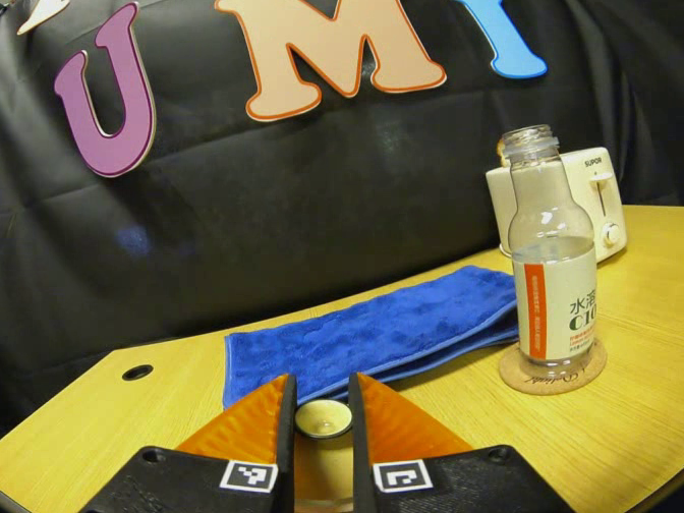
| the round cork coaster at <519, 378> distance to camera | 20.4 cm. |
| depth at the folded blue towel at <377, 331> | 30.4 cm. |
| camera-to-surface at <526, 147> distance | 16.6 cm. |
| Euclidean distance the folded blue towel at <377, 331> to the round cork coaster at <519, 378> | 14.3 cm. |
| the surface at <328, 34> camera distance | 41.2 cm. |
| sensor-to-surface at <64, 368> distance | 42.4 cm. |
| depth reading for the surface at <167, 451> | 6.7 cm. |
| the surface at <273, 322> camera depth | 49.2 cm. |
